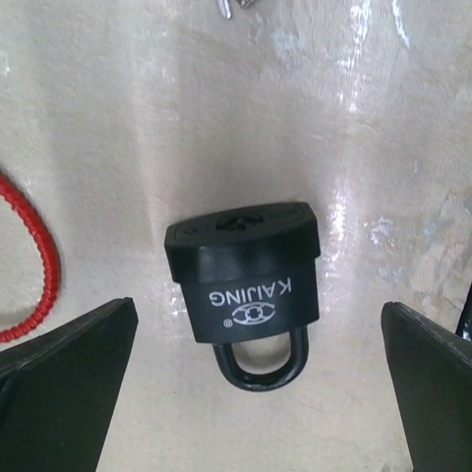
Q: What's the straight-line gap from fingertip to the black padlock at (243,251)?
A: It measures 2 centimeters.
